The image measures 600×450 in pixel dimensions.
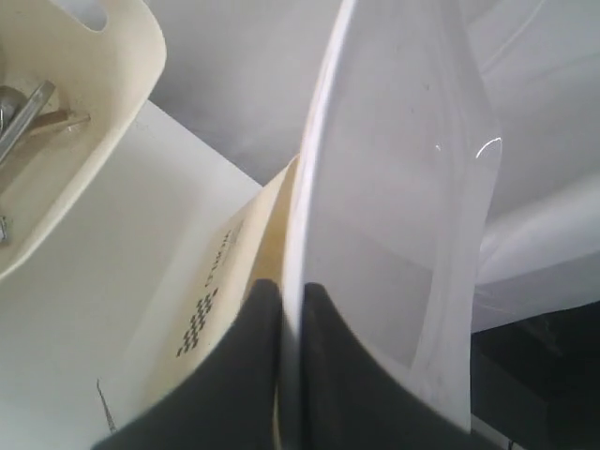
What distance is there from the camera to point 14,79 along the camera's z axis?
0.414 metres

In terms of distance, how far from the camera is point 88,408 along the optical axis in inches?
13.44

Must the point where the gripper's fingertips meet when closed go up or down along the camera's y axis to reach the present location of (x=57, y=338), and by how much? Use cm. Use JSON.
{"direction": "down", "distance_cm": 6.9}

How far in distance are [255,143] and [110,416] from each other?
0.316 m

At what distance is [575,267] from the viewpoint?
0.537 metres

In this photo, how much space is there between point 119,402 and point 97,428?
0.89 inches

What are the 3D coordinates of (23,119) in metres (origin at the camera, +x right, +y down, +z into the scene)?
(-0.244, -0.075, 0.415)

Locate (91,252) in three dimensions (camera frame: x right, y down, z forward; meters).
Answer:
(-0.177, 0.041, 0.397)

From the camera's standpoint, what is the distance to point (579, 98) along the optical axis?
42.4cm

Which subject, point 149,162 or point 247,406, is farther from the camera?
point 149,162

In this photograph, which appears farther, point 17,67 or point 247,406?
point 17,67

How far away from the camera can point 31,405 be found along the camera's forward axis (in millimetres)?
321

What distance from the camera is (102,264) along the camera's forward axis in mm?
398

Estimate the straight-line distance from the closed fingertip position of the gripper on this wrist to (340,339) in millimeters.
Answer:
29

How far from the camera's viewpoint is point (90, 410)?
0.342 metres

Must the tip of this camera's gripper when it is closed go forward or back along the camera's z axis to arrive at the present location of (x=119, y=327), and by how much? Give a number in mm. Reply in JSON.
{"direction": "forward", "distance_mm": 261}

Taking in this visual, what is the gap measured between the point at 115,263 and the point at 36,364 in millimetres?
99

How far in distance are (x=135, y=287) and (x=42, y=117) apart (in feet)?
0.585

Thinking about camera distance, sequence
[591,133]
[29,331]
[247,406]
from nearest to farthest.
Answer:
[247,406] < [29,331] < [591,133]

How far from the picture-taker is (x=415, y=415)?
0.226ft

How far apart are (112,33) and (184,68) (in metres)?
0.154

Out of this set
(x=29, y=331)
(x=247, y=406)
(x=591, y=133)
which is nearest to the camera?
(x=247, y=406)

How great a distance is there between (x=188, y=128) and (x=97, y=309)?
255mm

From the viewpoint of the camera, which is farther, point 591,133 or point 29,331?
point 591,133

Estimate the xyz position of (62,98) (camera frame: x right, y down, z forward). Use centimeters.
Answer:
(-21.4, -9.5, 42.2)

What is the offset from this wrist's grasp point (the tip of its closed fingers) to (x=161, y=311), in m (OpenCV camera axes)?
(-0.120, 0.063, 0.289)

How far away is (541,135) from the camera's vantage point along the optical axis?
1.498ft
